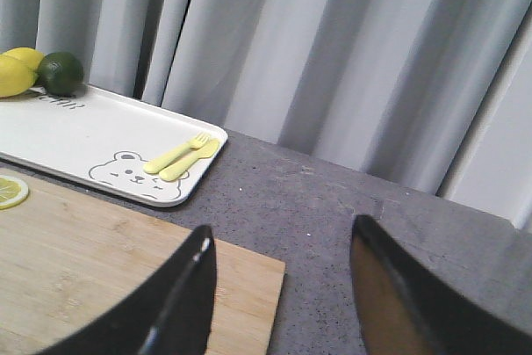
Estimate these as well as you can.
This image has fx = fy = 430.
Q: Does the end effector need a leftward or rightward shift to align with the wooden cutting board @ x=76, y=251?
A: Left
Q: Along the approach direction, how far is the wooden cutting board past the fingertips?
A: ~0.230 m
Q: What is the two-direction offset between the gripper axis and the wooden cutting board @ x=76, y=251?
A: Left 0.185 m / down 0.165 m
